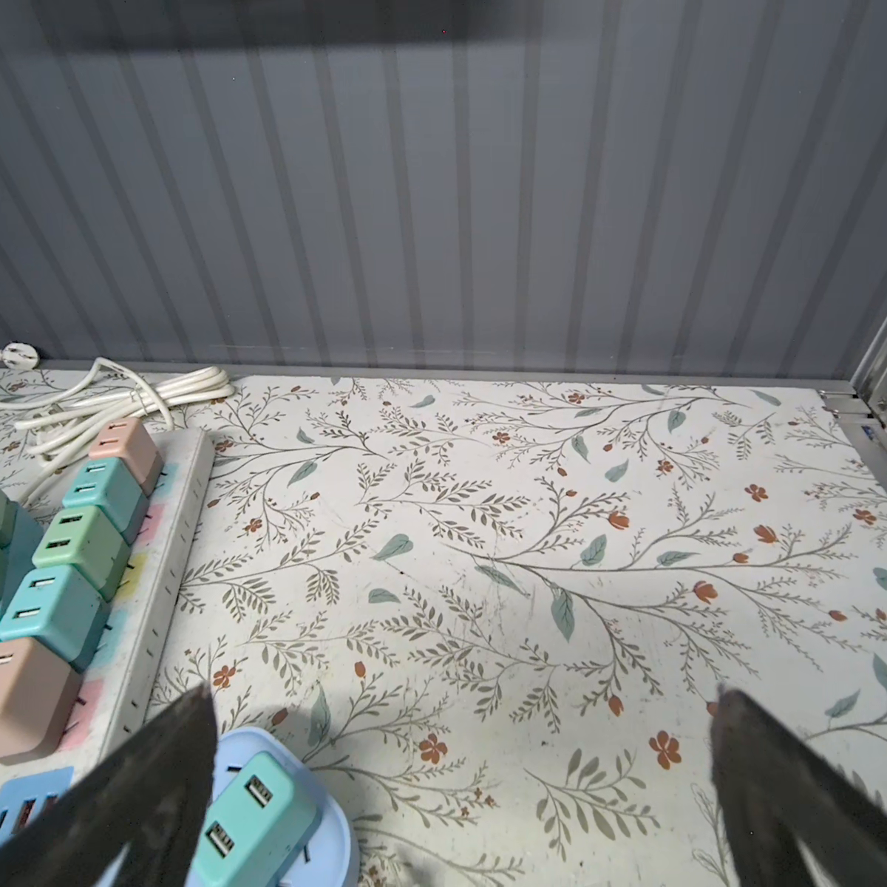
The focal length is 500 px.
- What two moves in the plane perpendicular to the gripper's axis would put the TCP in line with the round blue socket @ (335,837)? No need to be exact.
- left by 6 centimetres; down by 17 centimetres
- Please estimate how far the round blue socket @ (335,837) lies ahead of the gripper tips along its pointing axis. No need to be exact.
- 6 centimetres
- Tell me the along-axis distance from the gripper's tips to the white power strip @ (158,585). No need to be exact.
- 19 centimetres
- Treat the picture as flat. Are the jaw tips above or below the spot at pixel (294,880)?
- above
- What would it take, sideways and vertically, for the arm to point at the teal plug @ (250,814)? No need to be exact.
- left by 8 centimetres; down by 13 centimetres
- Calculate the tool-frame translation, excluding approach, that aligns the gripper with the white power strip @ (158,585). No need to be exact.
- left by 20 centimetres; down by 15 centimetres
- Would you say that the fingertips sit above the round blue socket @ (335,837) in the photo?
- yes
